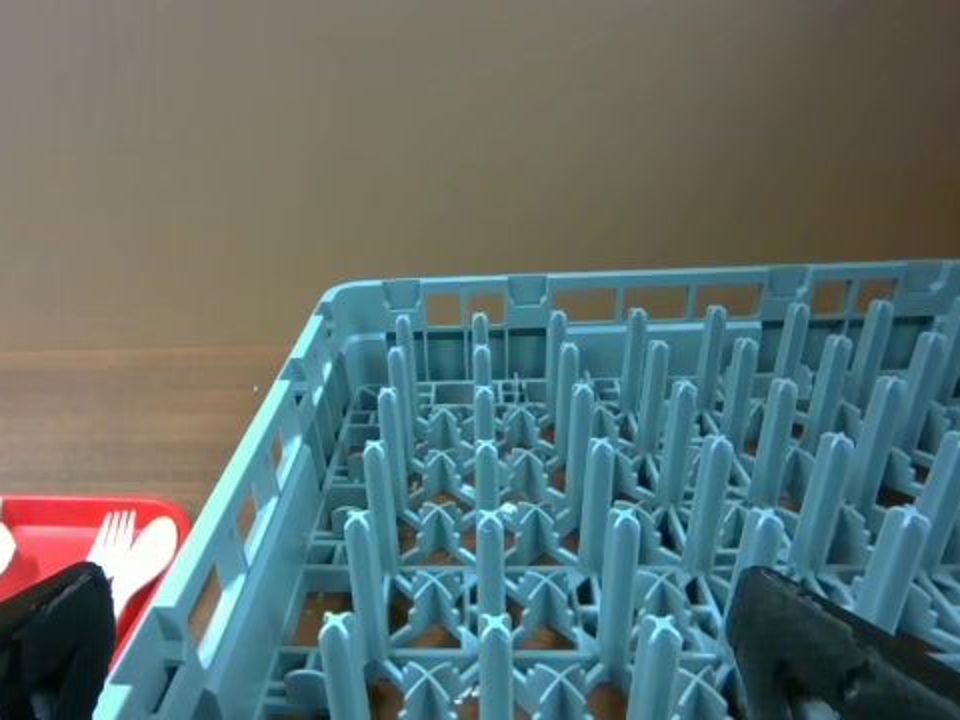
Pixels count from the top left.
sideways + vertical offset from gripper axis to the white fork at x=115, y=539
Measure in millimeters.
Go 180 mm left and 181 mm down.
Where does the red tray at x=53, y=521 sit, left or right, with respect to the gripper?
Hmm, left.
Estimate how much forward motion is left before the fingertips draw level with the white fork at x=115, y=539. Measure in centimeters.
The white fork at x=115, y=539: 22.6 cm.
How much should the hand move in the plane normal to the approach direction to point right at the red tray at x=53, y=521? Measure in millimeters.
Move 232 mm left and 188 mm down.
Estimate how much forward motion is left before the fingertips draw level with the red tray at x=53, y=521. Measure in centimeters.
About 25.0 cm along the axis.
